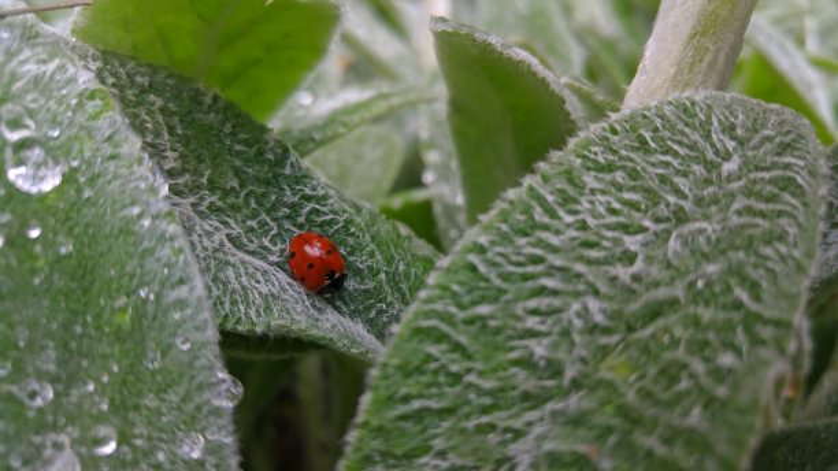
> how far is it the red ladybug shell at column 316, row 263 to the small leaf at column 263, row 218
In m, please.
0.010
